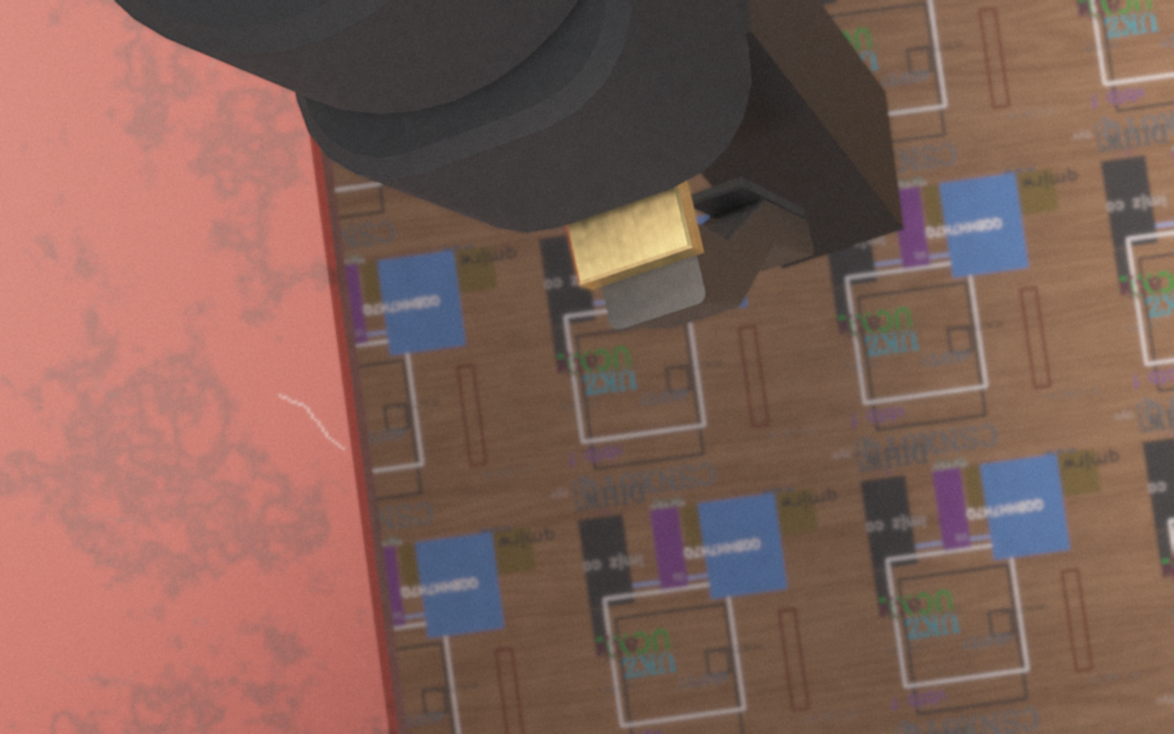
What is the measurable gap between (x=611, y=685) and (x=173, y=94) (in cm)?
85.1

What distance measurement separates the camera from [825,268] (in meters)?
1.428

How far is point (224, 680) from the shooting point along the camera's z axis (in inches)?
23.55

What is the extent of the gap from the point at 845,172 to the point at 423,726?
3.084 feet

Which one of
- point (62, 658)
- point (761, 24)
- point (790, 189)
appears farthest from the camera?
point (62, 658)

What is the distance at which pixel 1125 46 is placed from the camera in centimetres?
143.4

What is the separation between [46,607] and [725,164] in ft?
0.643

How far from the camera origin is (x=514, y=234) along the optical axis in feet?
4.690

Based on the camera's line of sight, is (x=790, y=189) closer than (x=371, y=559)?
Yes

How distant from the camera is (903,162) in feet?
4.694

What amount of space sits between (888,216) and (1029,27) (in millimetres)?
937

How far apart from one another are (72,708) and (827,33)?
0.229 m

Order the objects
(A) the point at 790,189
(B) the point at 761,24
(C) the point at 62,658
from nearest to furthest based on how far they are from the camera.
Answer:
1. (B) the point at 761,24
2. (A) the point at 790,189
3. (C) the point at 62,658

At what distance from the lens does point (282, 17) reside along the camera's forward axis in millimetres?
349

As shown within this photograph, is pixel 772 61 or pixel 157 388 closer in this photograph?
pixel 772 61

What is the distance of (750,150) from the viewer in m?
0.507

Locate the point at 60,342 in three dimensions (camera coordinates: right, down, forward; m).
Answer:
(-0.119, -0.005, 0.602)

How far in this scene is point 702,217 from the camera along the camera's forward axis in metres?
1.430

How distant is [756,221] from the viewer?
471 mm

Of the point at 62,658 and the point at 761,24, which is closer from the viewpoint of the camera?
the point at 761,24

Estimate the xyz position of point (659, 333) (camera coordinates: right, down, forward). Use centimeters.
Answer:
(3.9, -1.8, 142.7)

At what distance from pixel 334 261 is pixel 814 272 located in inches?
33.19

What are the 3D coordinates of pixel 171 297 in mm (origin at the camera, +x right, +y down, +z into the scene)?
(-94, -16, 603)
